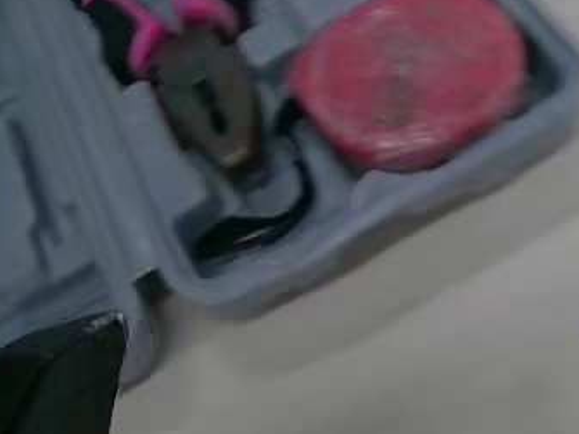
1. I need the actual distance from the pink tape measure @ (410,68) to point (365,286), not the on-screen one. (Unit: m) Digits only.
0.060
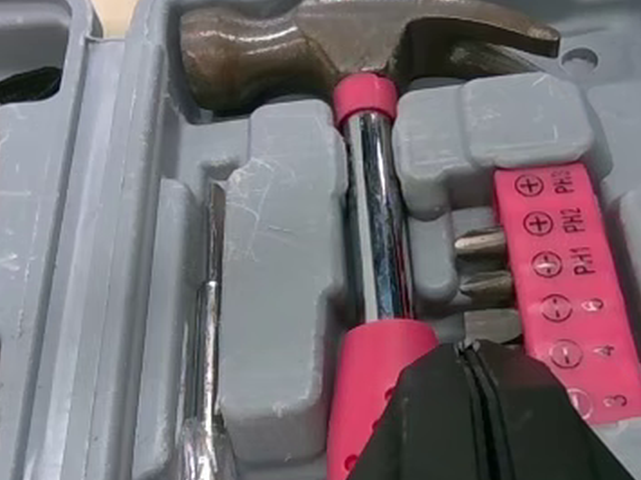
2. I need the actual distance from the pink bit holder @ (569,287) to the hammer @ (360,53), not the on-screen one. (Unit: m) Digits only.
0.065
